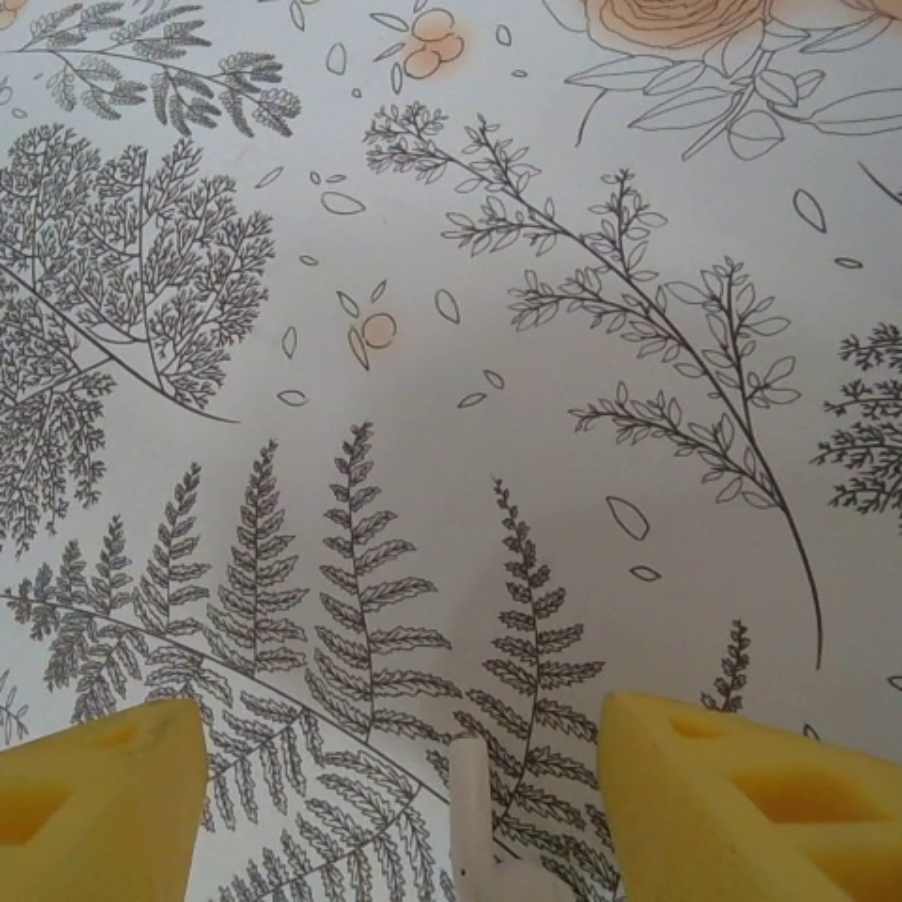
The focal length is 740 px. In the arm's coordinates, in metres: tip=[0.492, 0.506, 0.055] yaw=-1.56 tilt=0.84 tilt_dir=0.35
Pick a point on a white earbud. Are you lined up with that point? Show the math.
White earbud: pixel (523, 874)
Where the gripper would land if lowered vertically: (462, 724)
Offset right in the image ≈ 0.009 m
Offset up in the image ≈ -0.022 m
Image right, in the arm's axes = (cos(yaw), sin(yaw)) = (cos(-1.56), sin(-1.56)) = (0.011, -1.000)
Image up, in the arm's axes = (-sin(yaw), cos(yaw)) = (1.000, 0.011)
Move = offset right × image right + offset up × image up = 0.009 × (0.011, -1.000) + (-0.022) × (1.000, 0.011) = (-0.022, -0.009) m
Target = tip + move = (0.492, 0.506) + (-0.022, -0.009) = (0.470, 0.497) m
Length of the move = √((-0.022)² + (-0.009)²) = 0.024 m
Lined up (within 0.02 m)? 0.024 ≥ 0.02, so no
